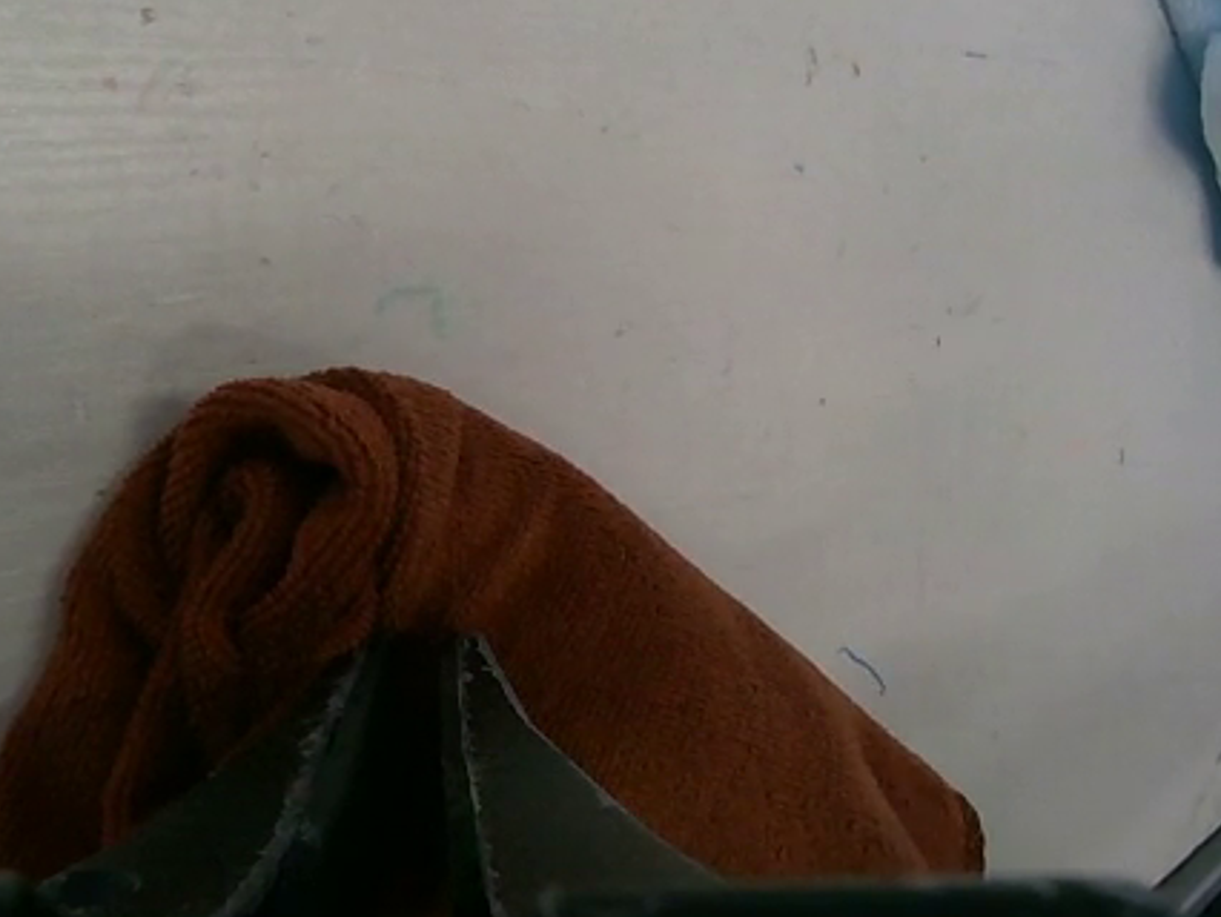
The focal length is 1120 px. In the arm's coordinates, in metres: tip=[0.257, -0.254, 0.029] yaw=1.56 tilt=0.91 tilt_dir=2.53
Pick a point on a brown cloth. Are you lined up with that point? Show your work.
Brown cloth: at (316, 514)
Going straight down, the gripper lands at: (415, 649)
Gap right in the image ~ -0.016 m
Gap up in the image ~ 0.020 m
Image right, in the arm's axes = (cos(yaw), sin(yaw)) = (cos(1.56), sin(1.56)) = (0.011, 1.000)
Image up, in the arm's axes = (-sin(yaw), cos(yaw)) = (-1.000, 0.011)
Move = gap right * image right + gap up * image up = -0.016 * (0.011, 1.000) + 0.020 * (-1.000, 0.011) = (-0.020, -0.016) m
Target = tip + move = (0.257, -0.254) + (-0.020, -0.016) = (0.237, -0.270) m
Distance to move = sqrt((-0.020)**2 + (-0.016)**2) = 0.026 m
Lined up (within 0.02 m)? 0.026 >= 0.02, so no
